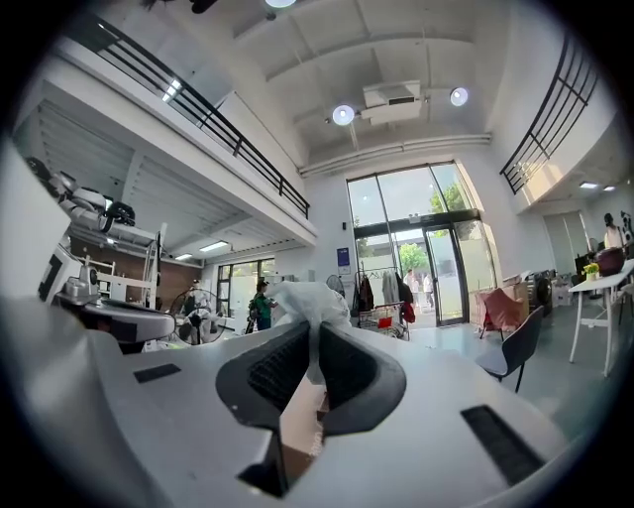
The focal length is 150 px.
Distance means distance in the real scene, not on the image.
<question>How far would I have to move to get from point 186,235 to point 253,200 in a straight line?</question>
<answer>3.14 meters</answer>
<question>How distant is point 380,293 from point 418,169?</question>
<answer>4.01 meters</answer>
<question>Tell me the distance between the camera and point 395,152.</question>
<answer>3.71 meters</answer>
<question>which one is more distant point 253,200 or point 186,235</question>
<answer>point 186,235</answer>
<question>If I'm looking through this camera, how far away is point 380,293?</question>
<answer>3.49 meters</answer>
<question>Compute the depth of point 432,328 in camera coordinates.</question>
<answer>2.88 meters</answer>
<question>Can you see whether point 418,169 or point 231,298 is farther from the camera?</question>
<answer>point 231,298</answer>
